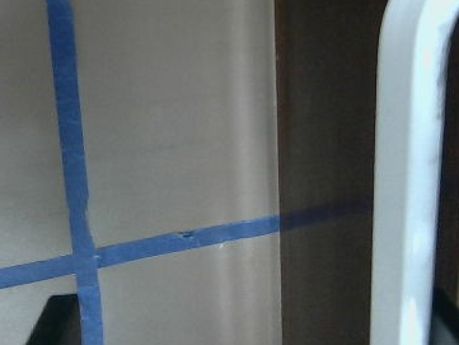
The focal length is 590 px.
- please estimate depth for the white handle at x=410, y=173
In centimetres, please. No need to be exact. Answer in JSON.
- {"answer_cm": 13}
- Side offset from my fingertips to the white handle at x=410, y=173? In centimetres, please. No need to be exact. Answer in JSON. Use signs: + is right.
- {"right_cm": 4}
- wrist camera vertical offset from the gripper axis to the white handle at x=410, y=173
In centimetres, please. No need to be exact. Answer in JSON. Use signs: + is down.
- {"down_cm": -4}
